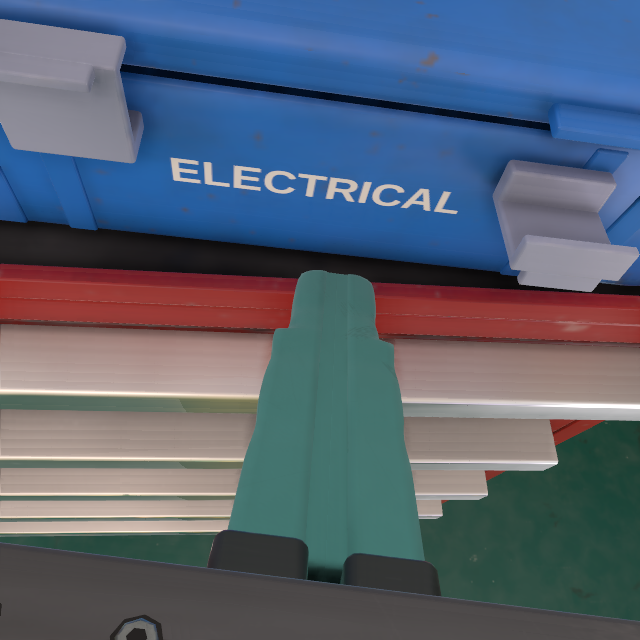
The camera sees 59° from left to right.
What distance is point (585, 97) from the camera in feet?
0.60

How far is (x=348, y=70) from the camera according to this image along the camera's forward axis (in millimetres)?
177

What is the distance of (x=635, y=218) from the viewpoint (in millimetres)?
233

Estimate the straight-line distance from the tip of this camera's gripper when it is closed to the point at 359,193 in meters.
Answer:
0.08

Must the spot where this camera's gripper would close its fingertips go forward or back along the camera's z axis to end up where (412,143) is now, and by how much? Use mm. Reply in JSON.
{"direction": "forward", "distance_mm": 35}

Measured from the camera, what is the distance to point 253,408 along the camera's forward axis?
28.0cm

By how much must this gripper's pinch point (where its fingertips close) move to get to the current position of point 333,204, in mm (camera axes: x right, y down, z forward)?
(2, -41, 67)

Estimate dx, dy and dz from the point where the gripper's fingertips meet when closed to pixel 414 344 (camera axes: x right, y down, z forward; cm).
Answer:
(4.5, 1.9, 12.4)

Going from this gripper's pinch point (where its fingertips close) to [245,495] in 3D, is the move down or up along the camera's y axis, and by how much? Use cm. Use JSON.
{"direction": "down", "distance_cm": 3.2}

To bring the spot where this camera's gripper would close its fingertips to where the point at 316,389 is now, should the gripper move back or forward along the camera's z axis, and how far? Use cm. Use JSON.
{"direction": "back", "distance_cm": 5.9}

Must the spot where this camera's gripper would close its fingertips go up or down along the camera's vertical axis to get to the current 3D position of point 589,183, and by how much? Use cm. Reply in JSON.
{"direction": "up", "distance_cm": 4.3}

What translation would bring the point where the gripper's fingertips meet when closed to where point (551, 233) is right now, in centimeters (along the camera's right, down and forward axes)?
(7.9, -2.5, 3.6)

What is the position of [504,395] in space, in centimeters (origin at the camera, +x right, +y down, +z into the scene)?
(9.3, 3.8, 28.6)

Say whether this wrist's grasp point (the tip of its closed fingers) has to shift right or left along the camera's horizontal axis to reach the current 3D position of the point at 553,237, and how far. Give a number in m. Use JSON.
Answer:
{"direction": "right", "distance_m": 0.079}

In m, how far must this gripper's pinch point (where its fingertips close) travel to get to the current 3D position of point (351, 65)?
0.07

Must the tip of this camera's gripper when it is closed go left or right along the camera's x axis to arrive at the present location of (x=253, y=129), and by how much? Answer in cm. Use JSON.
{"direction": "left", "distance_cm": 2.7}

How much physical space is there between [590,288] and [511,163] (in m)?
0.05

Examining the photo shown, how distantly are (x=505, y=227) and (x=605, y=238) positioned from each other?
0.124 ft

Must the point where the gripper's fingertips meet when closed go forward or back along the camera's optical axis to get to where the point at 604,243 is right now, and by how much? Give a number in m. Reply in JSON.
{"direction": "forward", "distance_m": 0.037}

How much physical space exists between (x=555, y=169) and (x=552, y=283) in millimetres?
42
